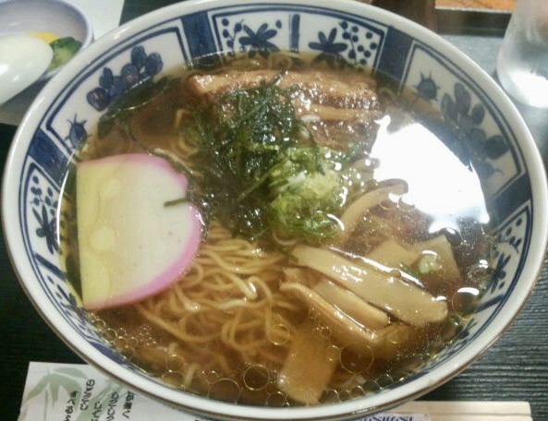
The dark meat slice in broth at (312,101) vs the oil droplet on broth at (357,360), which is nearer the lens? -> The oil droplet on broth
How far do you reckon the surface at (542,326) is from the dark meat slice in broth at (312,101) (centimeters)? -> 11.9 cm
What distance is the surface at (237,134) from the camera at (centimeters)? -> 31.6 cm
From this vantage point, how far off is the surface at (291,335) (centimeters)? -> 28.7 cm
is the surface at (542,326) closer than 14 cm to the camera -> No
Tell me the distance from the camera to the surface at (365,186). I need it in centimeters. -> 31.4 cm
